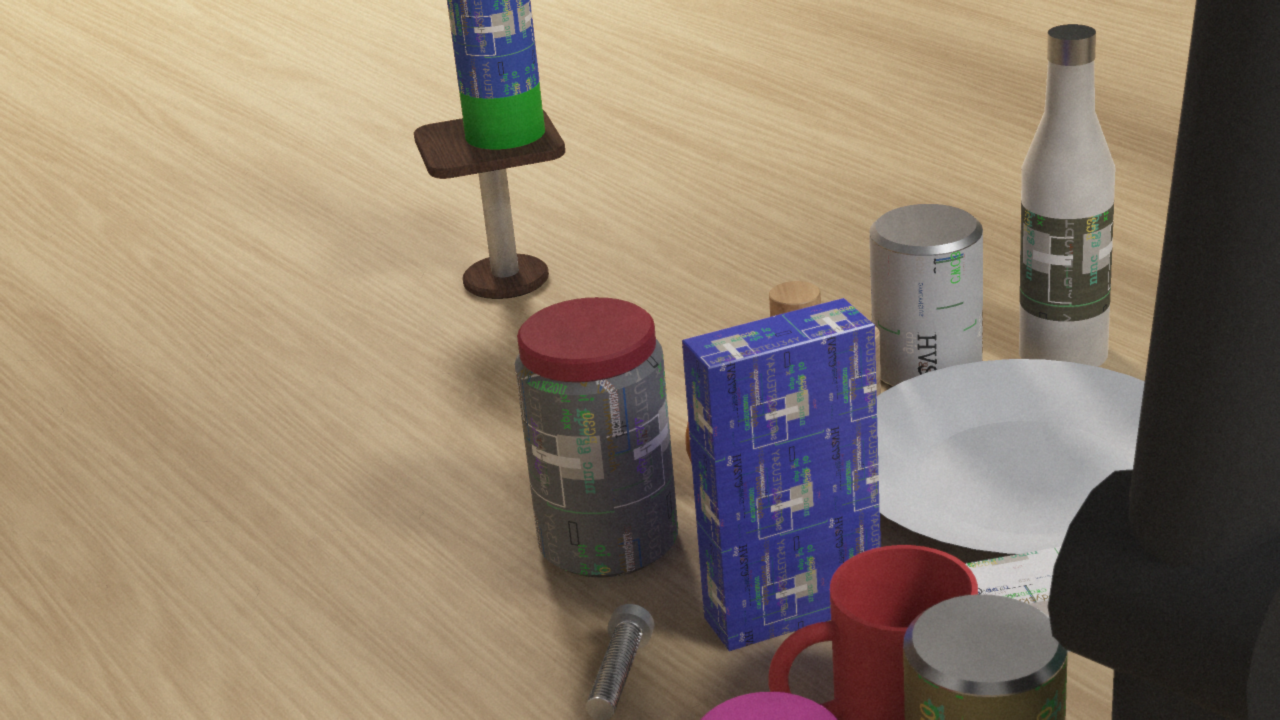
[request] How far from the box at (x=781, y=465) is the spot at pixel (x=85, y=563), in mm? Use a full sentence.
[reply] The direct distance between the spot at pixel (x=85, y=563) and the box at (x=781, y=465) works out to 459mm.
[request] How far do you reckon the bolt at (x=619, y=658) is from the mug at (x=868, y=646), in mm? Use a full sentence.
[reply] The Euclidean distance from the bolt at (x=619, y=658) to the mug at (x=868, y=646) measures 158mm.
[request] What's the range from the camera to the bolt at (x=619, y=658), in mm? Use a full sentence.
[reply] The distance from the camera to the bolt at (x=619, y=658) is 1041mm.
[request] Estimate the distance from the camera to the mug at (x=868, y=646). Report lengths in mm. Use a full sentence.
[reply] The z-distance from the camera to the mug at (x=868, y=646) is 944mm.
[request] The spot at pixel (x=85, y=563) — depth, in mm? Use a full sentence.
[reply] The camera is separated from the spot at pixel (x=85, y=563) by 1200mm.
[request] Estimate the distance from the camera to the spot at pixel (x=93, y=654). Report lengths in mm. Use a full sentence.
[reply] The estimated depth of the spot at pixel (x=93, y=654) from the camera is 1115mm.
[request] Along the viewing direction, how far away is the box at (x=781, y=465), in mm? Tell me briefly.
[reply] The box at (x=781, y=465) lies at roughly 1026mm from the camera.
